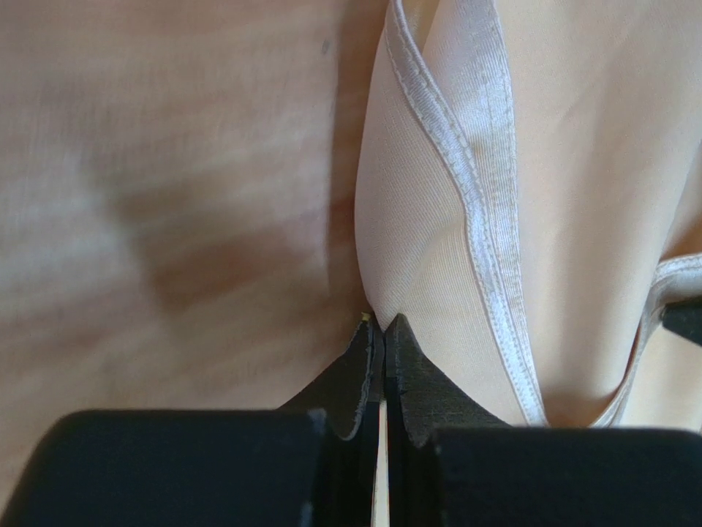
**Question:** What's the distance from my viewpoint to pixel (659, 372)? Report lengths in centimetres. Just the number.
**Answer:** 20.5

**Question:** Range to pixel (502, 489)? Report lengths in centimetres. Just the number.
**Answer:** 3.0

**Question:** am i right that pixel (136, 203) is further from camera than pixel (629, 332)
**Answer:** no

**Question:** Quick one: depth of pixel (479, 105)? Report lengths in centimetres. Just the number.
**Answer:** 13.1

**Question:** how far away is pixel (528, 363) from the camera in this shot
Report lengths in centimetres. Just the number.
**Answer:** 16.1

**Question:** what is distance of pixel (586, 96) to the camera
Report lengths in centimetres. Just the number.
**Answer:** 15.4

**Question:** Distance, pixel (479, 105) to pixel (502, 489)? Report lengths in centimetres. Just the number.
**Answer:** 12.0

